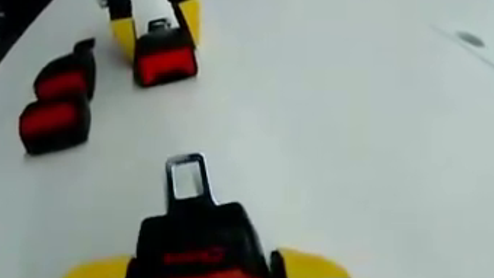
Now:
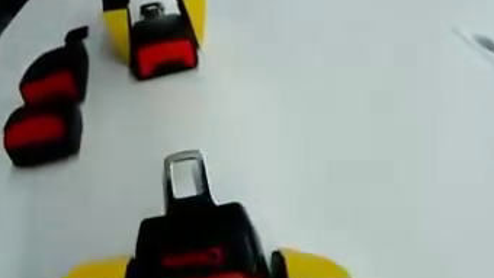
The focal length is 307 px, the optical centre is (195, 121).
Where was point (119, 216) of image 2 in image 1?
[125, 192]
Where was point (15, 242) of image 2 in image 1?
[25, 220]
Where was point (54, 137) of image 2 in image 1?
[66, 123]
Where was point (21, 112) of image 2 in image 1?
[34, 105]
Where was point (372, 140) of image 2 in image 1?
[358, 123]
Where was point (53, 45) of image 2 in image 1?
[62, 53]
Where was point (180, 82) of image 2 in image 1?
[181, 88]
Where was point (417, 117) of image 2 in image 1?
[402, 103]
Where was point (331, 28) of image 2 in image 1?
[322, 32]
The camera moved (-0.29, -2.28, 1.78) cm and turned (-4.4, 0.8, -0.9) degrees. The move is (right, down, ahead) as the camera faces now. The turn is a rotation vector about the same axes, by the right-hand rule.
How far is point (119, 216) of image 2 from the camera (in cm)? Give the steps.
Same point in image 1: (125, 192)
Lens distortion: small
Without the rotation = (125, 192) rotated by (4.4, -0.8, 0.9) degrees = (121, 167)
Parallax in y = 167 - 216 = -49 px
Pixels from centre = 167 - 121 = 46 px
Depth = (focal length * move down - pixels from centre * move ahead) / parallax = (307 * (-2.28) - 46 * 1.78) / (-49) = (-699.96 - 81.88) / (-49) = -781.84 / (-49) = 16.0 cm
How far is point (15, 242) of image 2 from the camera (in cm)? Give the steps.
Same point in image 1: (25, 220)
Lens distortion: too large to triangulate
Depth by eye ≈ 14.2 cm
